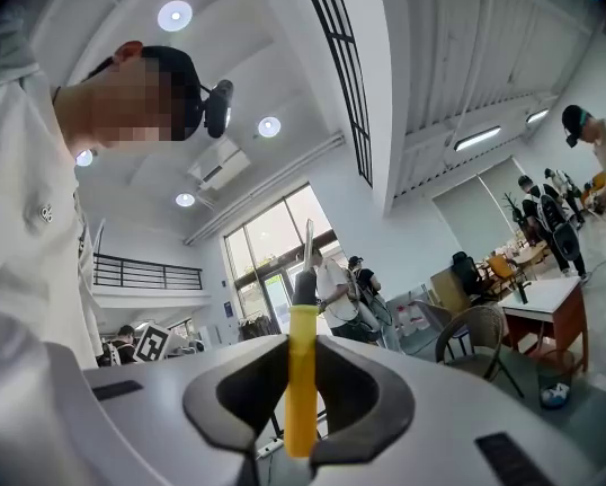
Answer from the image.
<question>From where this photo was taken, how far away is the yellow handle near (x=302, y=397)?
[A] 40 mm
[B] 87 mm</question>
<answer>B</answer>
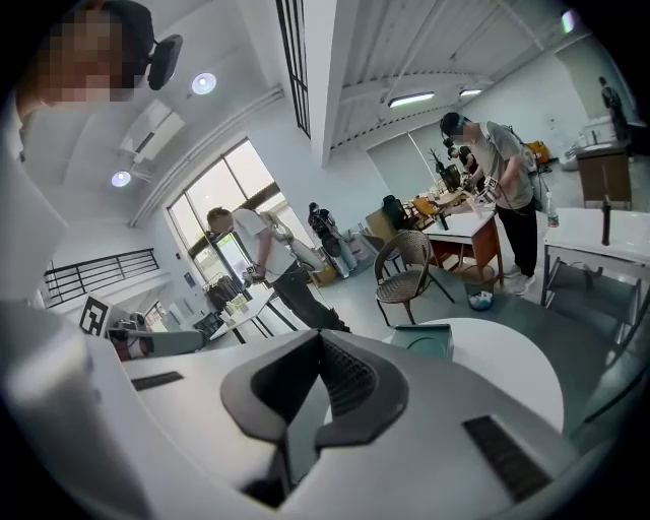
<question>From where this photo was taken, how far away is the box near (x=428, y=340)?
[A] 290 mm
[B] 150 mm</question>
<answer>A</answer>
